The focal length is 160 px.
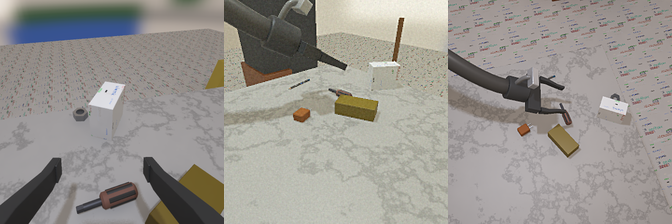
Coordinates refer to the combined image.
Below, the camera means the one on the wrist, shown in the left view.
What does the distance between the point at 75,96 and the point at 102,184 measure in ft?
5.90

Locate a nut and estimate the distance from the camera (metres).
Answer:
(81,116), 0.360 metres

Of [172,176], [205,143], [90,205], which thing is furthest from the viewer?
[205,143]

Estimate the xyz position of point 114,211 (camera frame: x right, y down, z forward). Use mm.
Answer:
(2, 142, 224)

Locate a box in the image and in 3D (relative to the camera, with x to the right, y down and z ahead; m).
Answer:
[199, 187], at (0.117, 0.102, 0.221)

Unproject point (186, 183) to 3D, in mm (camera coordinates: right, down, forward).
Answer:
(101, 98, 225)

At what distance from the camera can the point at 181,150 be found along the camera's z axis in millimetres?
314

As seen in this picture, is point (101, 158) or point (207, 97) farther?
point (207, 97)

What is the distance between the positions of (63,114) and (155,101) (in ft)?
0.83

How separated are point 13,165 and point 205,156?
35.5 cm

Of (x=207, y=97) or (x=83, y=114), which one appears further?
(x=207, y=97)

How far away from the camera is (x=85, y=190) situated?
243 millimetres

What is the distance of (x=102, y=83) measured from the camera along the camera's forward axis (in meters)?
2.24

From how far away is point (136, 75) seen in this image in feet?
8.08

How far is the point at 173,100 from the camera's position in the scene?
44.8 centimetres

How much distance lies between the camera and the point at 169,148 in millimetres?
318

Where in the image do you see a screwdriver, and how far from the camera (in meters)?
(112,197), 0.216 meters

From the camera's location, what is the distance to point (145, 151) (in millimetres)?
308

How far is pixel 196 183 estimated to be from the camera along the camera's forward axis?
22.6 centimetres
